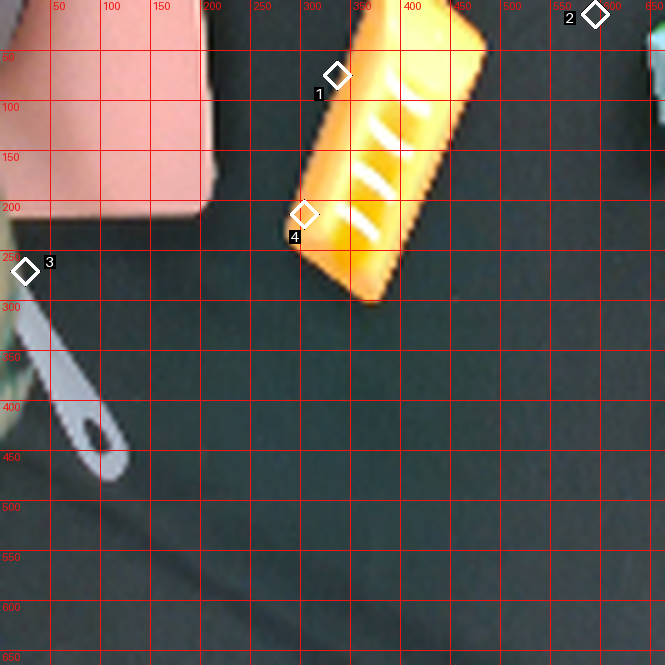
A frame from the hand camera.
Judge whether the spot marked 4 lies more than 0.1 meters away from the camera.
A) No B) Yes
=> B
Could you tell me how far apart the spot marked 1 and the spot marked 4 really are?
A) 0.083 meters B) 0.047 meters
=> B
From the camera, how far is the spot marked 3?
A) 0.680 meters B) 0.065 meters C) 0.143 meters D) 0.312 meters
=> D
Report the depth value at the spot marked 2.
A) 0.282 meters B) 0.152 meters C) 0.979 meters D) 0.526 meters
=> A
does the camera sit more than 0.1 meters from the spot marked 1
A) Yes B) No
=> A
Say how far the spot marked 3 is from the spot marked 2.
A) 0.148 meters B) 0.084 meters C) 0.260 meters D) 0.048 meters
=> C
